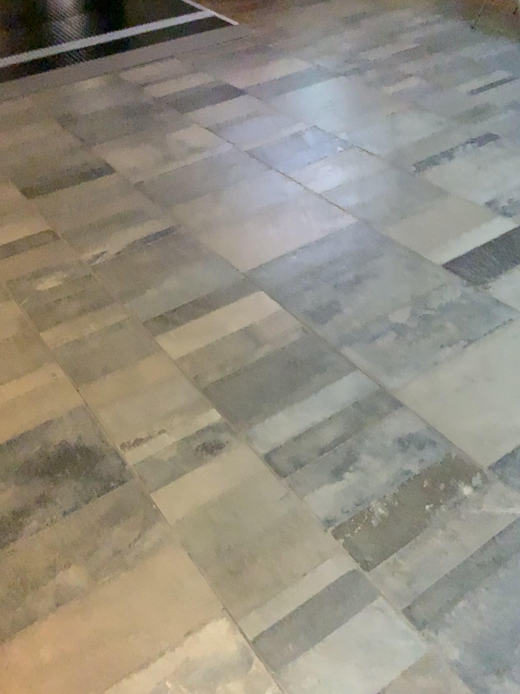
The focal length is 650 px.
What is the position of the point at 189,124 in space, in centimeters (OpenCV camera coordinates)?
(-39, -124, 358)

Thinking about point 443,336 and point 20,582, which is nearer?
point 20,582

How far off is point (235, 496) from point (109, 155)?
7.35 ft

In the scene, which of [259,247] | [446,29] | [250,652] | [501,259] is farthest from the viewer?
[446,29]

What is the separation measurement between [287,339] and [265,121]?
6.05 feet

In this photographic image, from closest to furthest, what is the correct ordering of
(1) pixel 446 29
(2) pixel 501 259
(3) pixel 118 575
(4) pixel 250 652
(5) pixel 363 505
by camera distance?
1. (4) pixel 250 652
2. (3) pixel 118 575
3. (5) pixel 363 505
4. (2) pixel 501 259
5. (1) pixel 446 29

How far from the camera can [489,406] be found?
1.89 meters

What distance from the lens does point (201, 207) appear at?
113 inches

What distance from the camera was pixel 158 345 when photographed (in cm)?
218

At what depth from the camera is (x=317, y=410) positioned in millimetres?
1928

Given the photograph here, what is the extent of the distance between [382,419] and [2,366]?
124cm

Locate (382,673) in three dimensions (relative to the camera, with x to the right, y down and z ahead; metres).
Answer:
(0.25, 0.67, 1.37)

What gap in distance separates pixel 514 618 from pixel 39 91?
4.03m

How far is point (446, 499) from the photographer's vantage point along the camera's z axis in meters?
1.67

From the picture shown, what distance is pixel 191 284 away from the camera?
244 centimetres

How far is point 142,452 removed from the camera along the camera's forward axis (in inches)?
72.5

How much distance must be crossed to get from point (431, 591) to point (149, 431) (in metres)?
0.87

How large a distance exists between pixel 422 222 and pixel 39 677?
2.10 metres

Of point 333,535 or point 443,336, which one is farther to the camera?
point 443,336

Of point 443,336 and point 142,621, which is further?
point 443,336

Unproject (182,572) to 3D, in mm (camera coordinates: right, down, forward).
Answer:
(-182, 531, 1556)

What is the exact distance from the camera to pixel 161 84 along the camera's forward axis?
13.5 ft

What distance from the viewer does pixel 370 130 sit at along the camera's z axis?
11.1 feet
